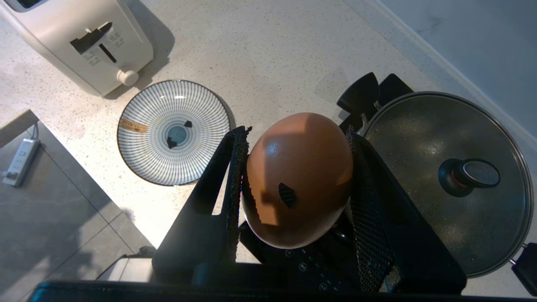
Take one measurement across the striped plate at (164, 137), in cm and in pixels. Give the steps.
Real size ≈ 17.9 cm
Edge pixels: (140, 177), (199, 84)
Apparent size = sqrt((199 - 140)^2 + (177 - 84)^2) = 110 px
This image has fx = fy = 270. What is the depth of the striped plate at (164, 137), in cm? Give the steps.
Distance from the camera = focal length * real size / apparent size = 270 * 17.9 / 110 = 43.9 cm
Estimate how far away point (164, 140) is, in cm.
45.5
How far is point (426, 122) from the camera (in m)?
0.389
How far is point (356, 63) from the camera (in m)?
0.515
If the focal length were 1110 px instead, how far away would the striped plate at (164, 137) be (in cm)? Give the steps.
Distance from the camera = focal length * real size / apparent size = 1110 * 17.9 / 110 = 180.6 cm
